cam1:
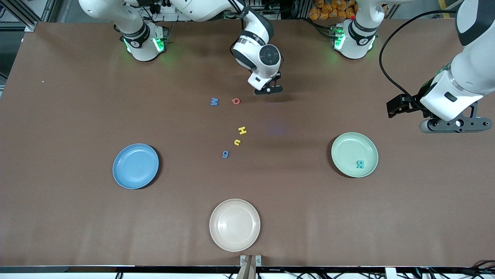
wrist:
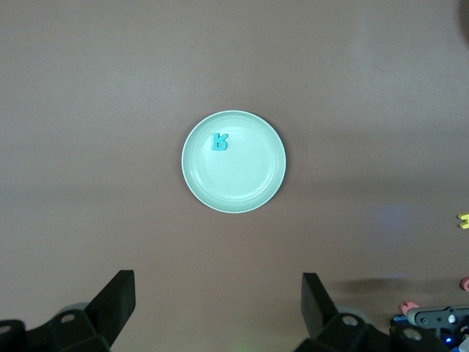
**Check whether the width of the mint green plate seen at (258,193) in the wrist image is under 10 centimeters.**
Nope.

